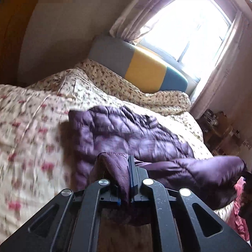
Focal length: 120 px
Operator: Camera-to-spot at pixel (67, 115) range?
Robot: 358 millimetres
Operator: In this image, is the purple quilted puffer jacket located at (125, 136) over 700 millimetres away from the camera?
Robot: no
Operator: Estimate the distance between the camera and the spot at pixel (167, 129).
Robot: 531 millimetres
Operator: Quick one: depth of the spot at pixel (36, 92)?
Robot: 366 millimetres
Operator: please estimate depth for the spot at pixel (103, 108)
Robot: 394 millimetres
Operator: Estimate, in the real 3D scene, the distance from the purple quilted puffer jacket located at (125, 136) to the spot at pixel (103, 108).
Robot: 126 millimetres
